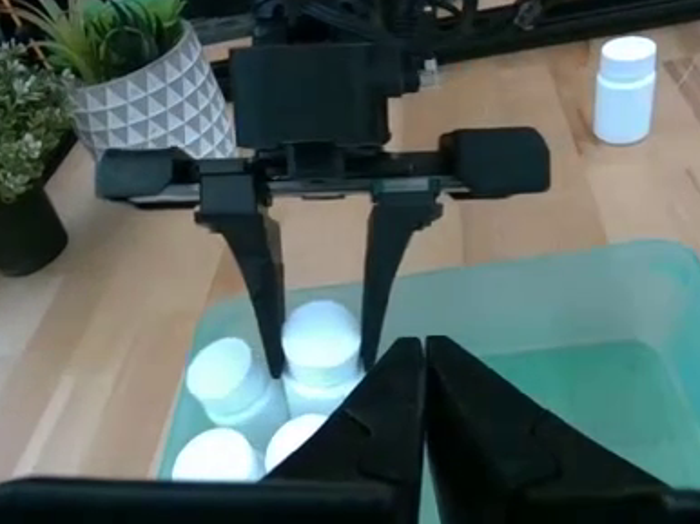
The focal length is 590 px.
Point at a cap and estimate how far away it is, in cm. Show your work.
Pixel: (225, 379)
Edge pixels: (198, 399), (252, 356)
Size in pixels = √((252 - 198)² + (399 - 356)²) = 69 px
Real size ≈ 3.2 cm
Distance = focal length × real size / size in pixels = 590 × 3.2 / 69 = 27.4 cm
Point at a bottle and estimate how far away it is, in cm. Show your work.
Pixel: (321, 330)
Edge pixels: (287, 359), (358, 356)
Size in pixels = √((358 - 287)² + (359 - 356)²) = 71 px
Real size ≈ 3.1 cm
Distance = focal length × real size / size in pixels = 590 × 3.1 / 71 = 25.8 cm
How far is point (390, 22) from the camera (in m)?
0.257
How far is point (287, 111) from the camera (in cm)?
20.8
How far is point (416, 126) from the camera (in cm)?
55.2
